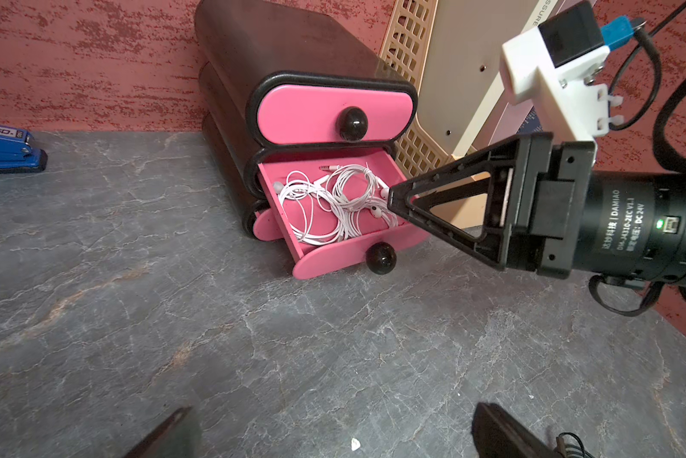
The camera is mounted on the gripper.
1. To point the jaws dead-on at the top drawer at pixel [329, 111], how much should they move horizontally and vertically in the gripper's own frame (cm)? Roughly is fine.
left by 1 and up by 8
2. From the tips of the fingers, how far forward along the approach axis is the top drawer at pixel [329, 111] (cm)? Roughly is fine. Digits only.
23
